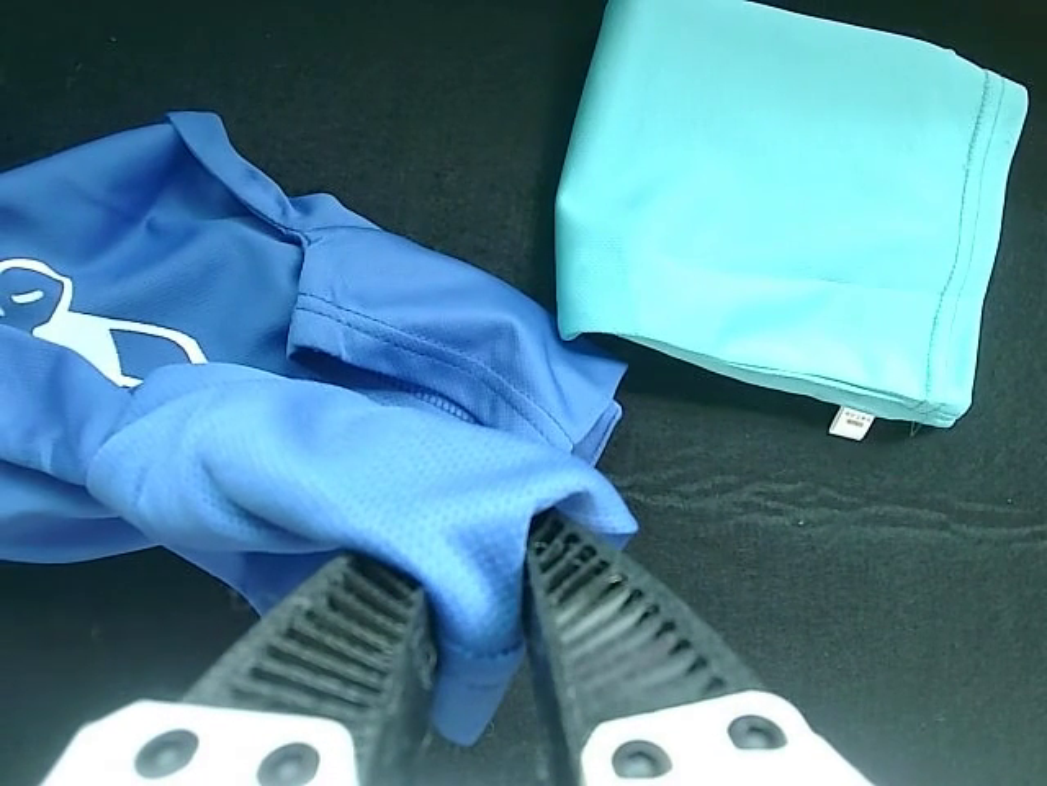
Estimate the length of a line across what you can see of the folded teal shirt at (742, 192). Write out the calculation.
Real span ≈ 17.3 cm
Endpoints: (566, 152), (996, 250)
Span in the image = sqrt((996 - 566)^2 + (250 - 152)^2) = 441 px
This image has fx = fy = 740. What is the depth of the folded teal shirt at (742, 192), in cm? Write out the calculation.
Depth = focal length * real span / span in the image = 740 * 17.3 / 441 = 29.0 cm
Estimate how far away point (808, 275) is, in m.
0.279
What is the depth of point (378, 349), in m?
0.249
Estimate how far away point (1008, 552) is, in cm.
30.2
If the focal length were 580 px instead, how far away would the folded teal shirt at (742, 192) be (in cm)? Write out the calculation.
Depth = focal length * real span / span in the image = 580 * 17.3 / 441 = 22.8 cm
